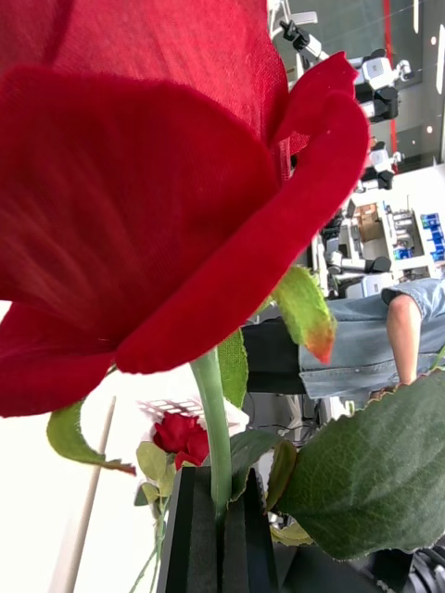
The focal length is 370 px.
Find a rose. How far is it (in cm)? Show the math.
Position in the image: (185, 437)
Edge pixels: (168, 451), (199, 424)
Span in pixels = sqrt((199 - 168)**2 + (451 - 424)**2) = 41 px
Real span ~ 6.6 cm
Distance from the camera = focal length * real span / span in pixels = 370 * 6.6 / 41 = 59.6 cm
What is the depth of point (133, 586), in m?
0.50
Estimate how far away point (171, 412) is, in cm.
61.9
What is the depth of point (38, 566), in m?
0.40
